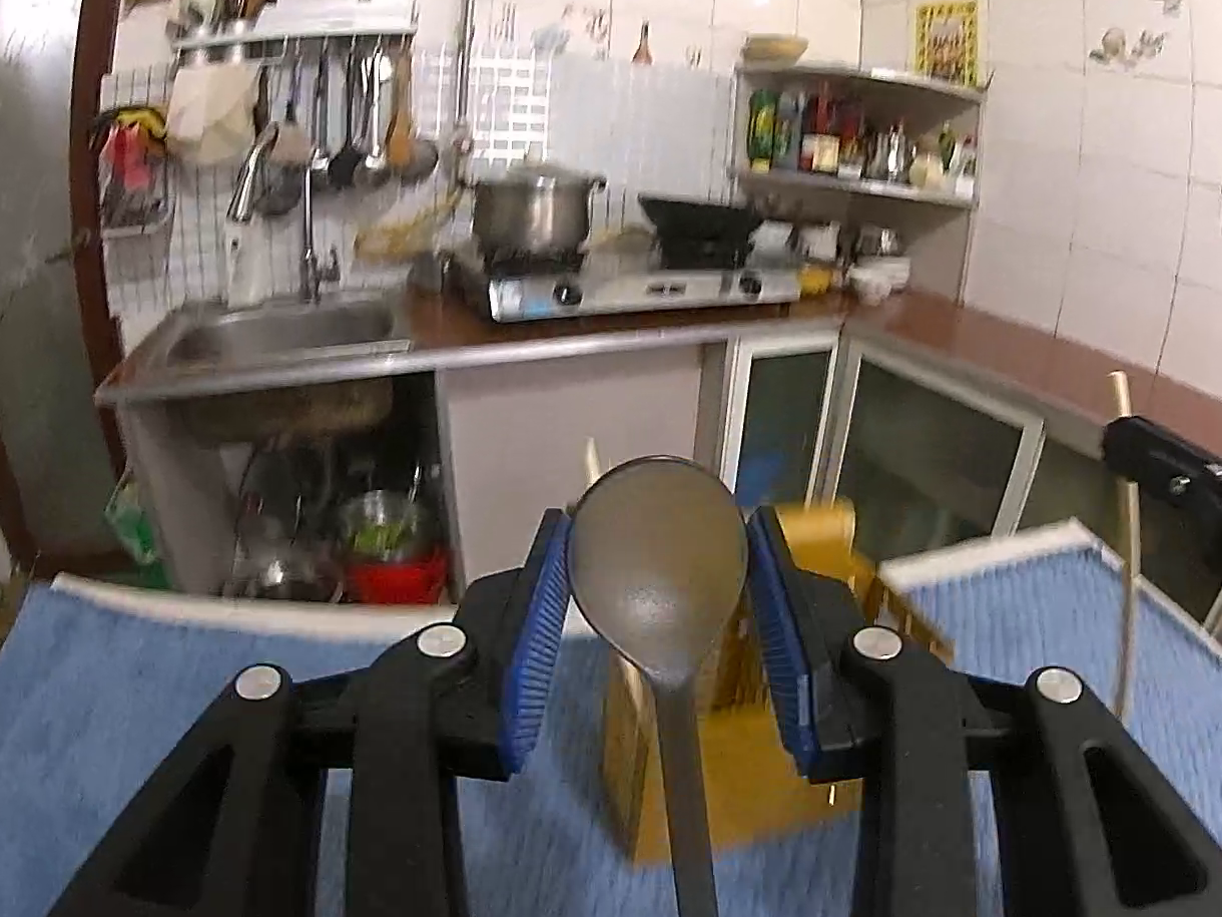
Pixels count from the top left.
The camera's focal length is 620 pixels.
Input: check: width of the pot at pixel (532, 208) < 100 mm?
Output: no
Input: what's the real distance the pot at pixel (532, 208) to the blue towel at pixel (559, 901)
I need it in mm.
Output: 1128 mm
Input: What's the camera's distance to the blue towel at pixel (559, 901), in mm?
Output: 221 mm
